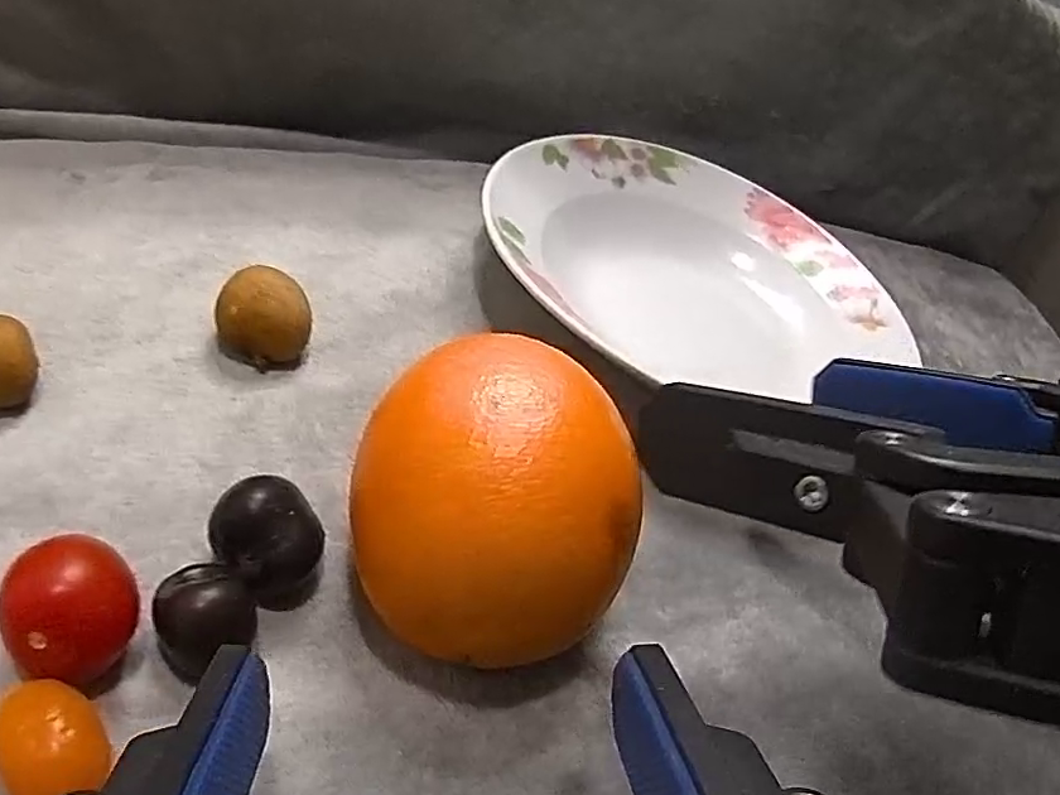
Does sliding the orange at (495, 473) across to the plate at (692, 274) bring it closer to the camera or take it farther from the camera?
farther
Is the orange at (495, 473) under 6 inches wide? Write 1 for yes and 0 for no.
1
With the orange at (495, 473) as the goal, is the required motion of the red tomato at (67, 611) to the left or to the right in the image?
right
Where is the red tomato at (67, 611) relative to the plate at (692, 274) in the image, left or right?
left
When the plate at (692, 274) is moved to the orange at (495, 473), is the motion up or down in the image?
down
